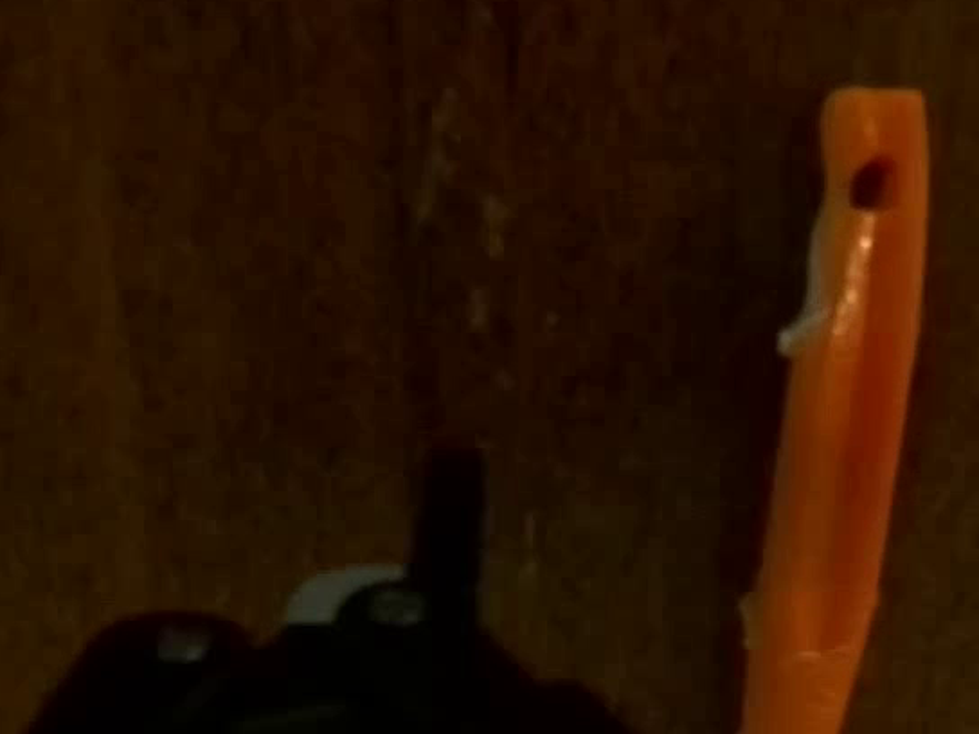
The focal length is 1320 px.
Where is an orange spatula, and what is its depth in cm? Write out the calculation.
Location: (852, 430)
Edge pixels: (777, 443), (900, 461)
Apparent size = √((900 − 777)² + (461 − 443)²) = 124 px
Actual size ≈ 1.7 cm
Depth = focal length × actual size ÷ apparent size = 1320 × 1.7 ÷ 124 = 18.1 cm
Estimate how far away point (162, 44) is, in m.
0.166
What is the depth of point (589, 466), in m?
0.185
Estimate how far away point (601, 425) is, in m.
0.183
